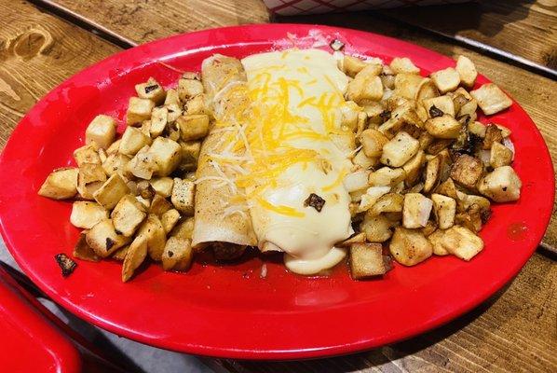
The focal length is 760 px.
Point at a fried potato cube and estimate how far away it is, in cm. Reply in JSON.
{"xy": [134, 256], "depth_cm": 42.6}
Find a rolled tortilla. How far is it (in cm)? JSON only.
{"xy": [210, 172], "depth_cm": 45.4}
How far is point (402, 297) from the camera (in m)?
0.407
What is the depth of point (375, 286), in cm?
42.5
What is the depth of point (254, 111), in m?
0.463
